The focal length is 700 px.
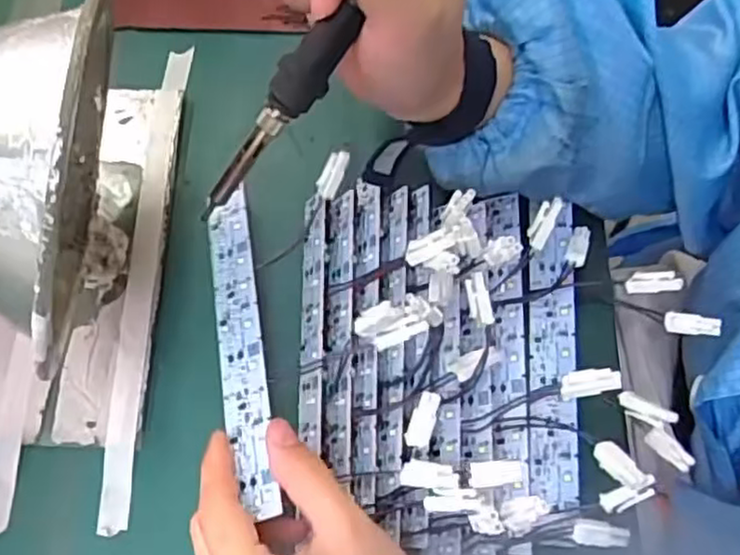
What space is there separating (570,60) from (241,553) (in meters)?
0.25

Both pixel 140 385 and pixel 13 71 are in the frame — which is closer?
pixel 13 71

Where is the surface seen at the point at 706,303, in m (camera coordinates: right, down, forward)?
(0.205, 0.016, 0.433)

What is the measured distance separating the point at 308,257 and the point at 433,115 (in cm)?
11.4

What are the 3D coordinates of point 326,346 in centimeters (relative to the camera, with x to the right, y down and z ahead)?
(-2.4, 3.8, 37.8)

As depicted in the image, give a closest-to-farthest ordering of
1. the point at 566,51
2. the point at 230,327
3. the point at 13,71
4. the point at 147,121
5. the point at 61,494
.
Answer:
1. the point at 13,71
2. the point at 566,51
3. the point at 230,327
4. the point at 147,121
5. the point at 61,494

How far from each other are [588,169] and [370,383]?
0.16 meters

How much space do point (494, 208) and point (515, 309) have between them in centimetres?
6.0

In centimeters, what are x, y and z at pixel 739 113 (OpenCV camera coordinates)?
(20.2, -9.0, 39.0)

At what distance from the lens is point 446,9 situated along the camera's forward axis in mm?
270

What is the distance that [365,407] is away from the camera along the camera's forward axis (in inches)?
14.26

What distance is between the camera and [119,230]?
40.3 centimetres

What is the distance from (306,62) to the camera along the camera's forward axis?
10.85 inches

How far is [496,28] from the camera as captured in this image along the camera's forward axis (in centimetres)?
33.5

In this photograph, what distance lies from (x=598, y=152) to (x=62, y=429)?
317 millimetres

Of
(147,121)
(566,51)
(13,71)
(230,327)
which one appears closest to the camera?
(13,71)

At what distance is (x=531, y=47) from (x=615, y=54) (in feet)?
0.14

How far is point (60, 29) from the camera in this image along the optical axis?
0.880ft

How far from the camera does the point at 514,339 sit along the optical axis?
1.234 feet

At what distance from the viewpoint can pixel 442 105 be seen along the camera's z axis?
1.051 ft

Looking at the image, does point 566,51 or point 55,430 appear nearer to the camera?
point 566,51

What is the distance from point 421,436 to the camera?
0.33 meters
